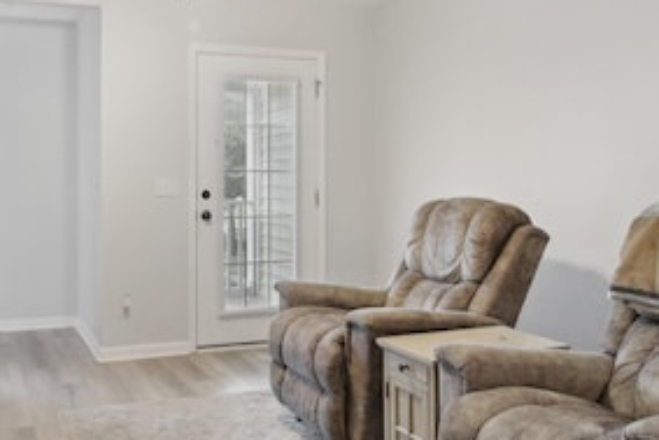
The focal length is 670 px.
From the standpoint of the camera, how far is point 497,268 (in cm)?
325

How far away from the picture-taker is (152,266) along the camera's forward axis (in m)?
4.44

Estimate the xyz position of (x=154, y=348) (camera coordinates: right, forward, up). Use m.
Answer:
(-1.19, 4.45, -0.86)

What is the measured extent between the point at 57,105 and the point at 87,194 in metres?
0.94

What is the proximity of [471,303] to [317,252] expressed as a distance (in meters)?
1.96

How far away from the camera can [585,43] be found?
3711 millimetres

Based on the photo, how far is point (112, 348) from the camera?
14.2 feet

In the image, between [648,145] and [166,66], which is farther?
[166,66]

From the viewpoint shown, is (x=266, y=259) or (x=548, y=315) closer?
(x=548, y=315)

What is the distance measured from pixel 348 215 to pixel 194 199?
48.1 inches

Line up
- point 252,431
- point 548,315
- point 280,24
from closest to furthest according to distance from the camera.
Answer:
point 252,431, point 548,315, point 280,24

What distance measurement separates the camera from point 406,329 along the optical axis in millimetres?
2917

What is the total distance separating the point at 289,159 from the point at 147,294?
1.42 metres

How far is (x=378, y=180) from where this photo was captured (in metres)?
5.25

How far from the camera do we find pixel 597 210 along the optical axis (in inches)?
147

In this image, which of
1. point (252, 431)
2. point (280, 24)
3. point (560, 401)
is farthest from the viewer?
point (280, 24)

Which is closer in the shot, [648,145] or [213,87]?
[648,145]

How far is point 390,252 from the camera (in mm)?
5183

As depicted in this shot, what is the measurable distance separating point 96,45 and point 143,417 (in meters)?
2.47

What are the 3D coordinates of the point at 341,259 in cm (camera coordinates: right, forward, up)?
(4, 516, -28)

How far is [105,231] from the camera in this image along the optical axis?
14.0 ft

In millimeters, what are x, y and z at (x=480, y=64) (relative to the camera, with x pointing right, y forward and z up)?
(876, 4334, 966)

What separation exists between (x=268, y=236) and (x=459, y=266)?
1.86 metres
